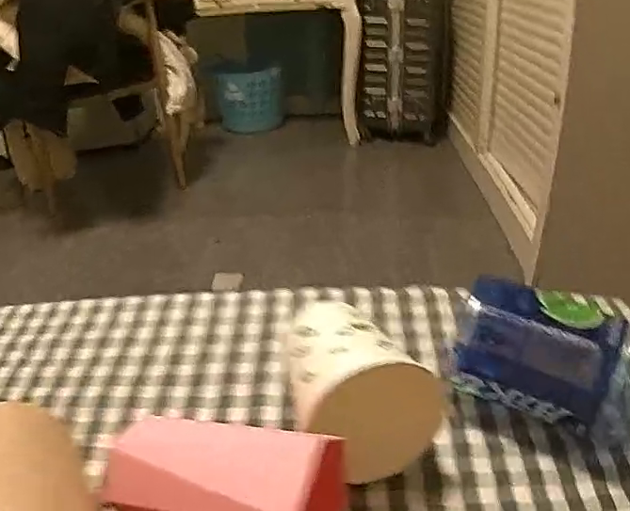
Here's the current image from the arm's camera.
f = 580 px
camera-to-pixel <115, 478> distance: 0.7 ft
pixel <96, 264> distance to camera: 5.2 ft
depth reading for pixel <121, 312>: 1.3 ft
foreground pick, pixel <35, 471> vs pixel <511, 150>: Pixel <35, 471>
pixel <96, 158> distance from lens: 7.9 ft
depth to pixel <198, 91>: 8.5 ft
